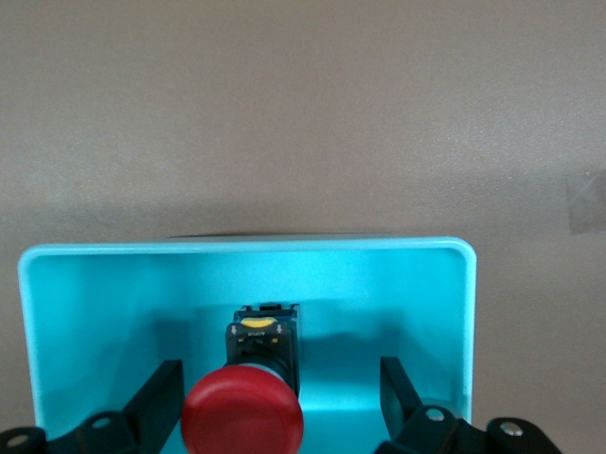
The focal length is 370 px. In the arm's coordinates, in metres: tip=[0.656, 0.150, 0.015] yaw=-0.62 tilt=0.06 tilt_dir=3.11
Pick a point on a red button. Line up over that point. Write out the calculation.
Red button: at (240, 410)
Spot straight below the gripper: (282, 369)
Offset right in the image: about -0.007 m
Offset up in the image: about 0.012 m (as if seen from straight overhead; perspective puts the point's pixel below the landing spot)
Image right, in the arm's axes = (cos(yaw), sin(yaw)) = (cos(-0.62), sin(-0.62)) = (0.814, -0.581)
Image up, in the arm's axes = (-sin(yaw), cos(yaw)) = (0.581, 0.814)
Move = offset right * image right + offset up * image up = -0.007 * (0.814, -0.581) + 0.012 * (0.581, 0.814) = (0.001, 0.014) m
New position = tip + move = (0.656, 0.150) + (0.001, 0.014) = (0.657, 0.164) m
Length of the move = sqrt(0.001^2 + 0.014^2) = 0.014 m
Lined up to begin with (within 0.02 m)? 0.014 < 0.02, so yes
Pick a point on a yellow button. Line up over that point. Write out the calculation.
Yellow button: at (263, 322)
Spot straight below the gripper: (282, 369)
Offset right in the image: about -0.006 m
Offset up in the image: about 0.028 m
Image right, in the arm's axes = (cos(yaw), sin(yaw)) = (cos(-0.62), sin(-0.62)) = (0.814, -0.581)
Image up, in the arm's axes = (-sin(yaw), cos(yaw)) = (0.581, 0.814)
Move = offset right * image right + offset up * image up = -0.006 * (0.814, -0.581) + 0.028 * (0.581, 0.814) = (0.011, 0.026) m
New position = tip + move = (0.656, 0.150) + (0.011, 0.026) = (0.667, 0.176) m
Length of the move = sqrt(0.011^2 + 0.026^2) = 0.028 m
Lined up to begin with (within 0.02 m)? 0.028 >= 0.02, so no
